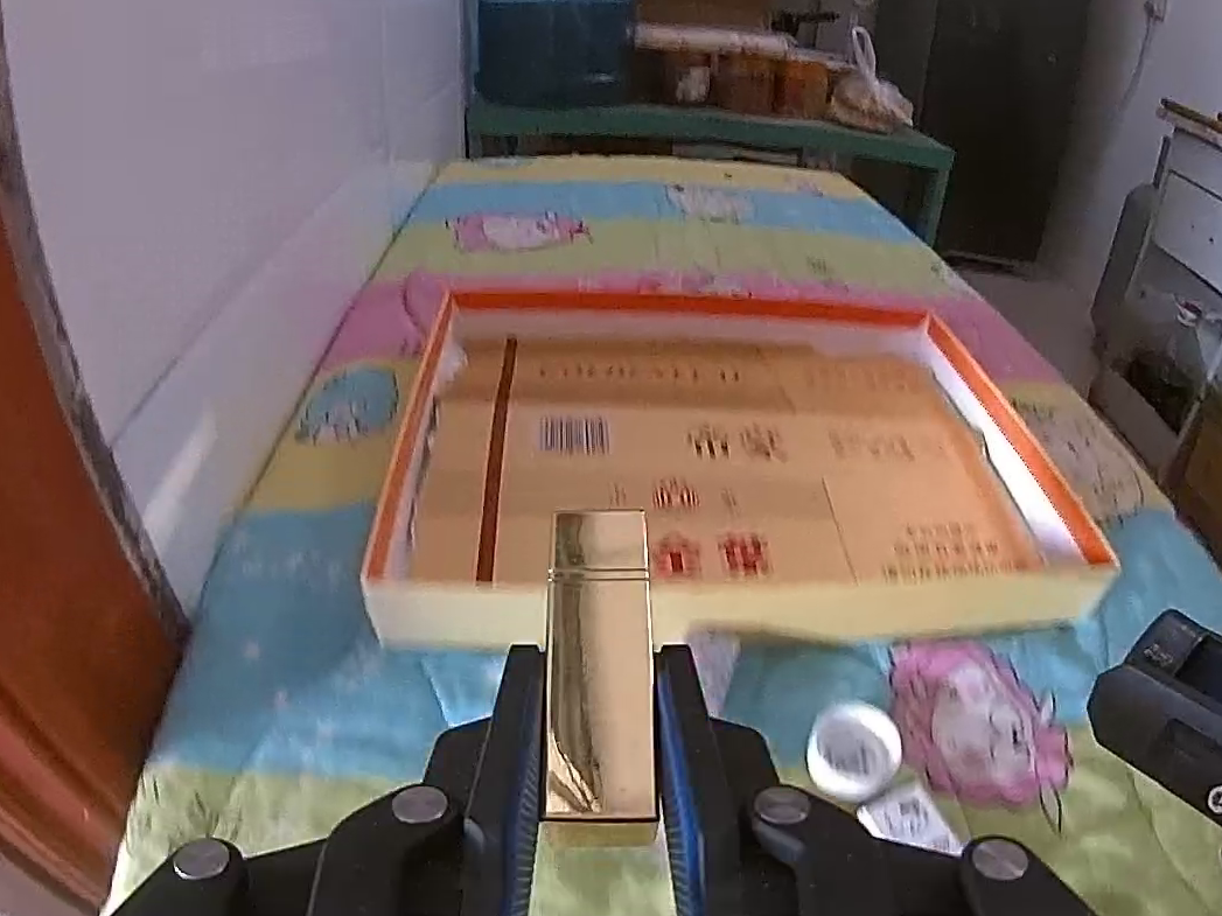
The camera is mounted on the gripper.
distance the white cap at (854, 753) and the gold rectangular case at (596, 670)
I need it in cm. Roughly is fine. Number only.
14
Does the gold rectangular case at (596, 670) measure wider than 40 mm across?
No
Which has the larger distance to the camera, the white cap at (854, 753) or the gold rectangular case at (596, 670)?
white cap
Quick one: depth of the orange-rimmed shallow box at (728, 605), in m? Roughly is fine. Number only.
0.24
